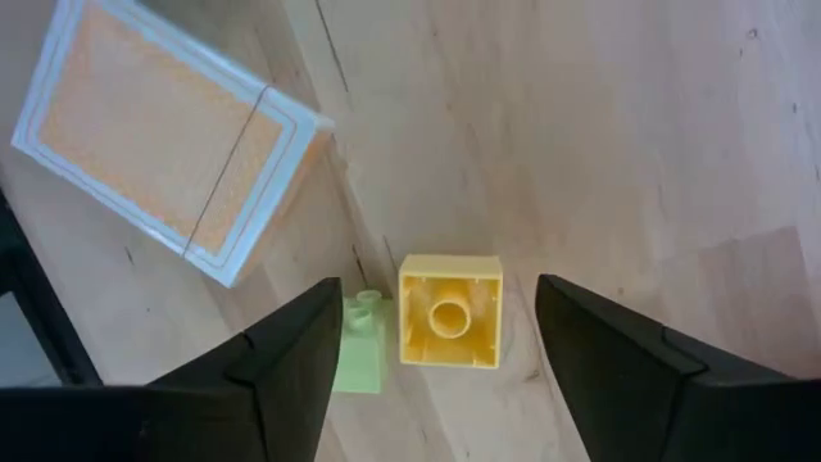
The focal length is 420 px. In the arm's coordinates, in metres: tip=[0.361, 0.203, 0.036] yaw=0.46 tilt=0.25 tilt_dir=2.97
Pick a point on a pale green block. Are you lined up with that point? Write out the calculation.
Pale green block: at (361, 353)
Going straight down, the gripper lands at: (455, 274)
Offset right in the image ≈ -0.028 m
Offset up in the image ≈ -0.025 m
Image right, in the arm's axes = (cos(yaw), sin(yaw)) = (cos(0.46), sin(0.46)) = (0.896, 0.444)
Image up, in the arm's axes = (-sin(yaw), cos(yaw)) = (-0.444, 0.896)
Move = offset right · image right + offset up · image up = -0.028 · (0.896, 0.444) + (-0.025) · (-0.444, 0.896) = (-0.014, -0.035) m
New position = tip + move = (0.361, 0.203) + (-0.014, -0.035) = (0.347, 0.168) m
Length of the move = √((-0.014)² + (-0.035)²) = 0.038 m
Lined up (within 0.02 m)? 0.038 ≥ 0.02, so no
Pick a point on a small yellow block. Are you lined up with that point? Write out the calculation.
Small yellow block: at (449, 312)
Going straight down, the gripper lands at: (455, 274)
Offset right in the image ≈ -0.002 m
Offset up in the image ≈ -0.013 m
Image right, in the arm's axes = (cos(yaw), sin(yaw)) = (cos(0.46), sin(0.46)) = (0.896, 0.444)
Image up, in the arm's axes = (-sin(yaw), cos(yaw)) = (-0.444, 0.896)
Move = offset right · image right + offset up · image up = -0.002 · (0.896, 0.444) + (-0.013) · (-0.444, 0.896) = (0.004, -0.013) m
New position = tip + move = (0.361, 0.203) + (0.004, -0.013) = (0.365, 0.190) m
Length of the move = √(0.004² + (-0.013)²) = 0.014 m
Lined up (within 0.02 m)? 0.014 < 0.02, so yes
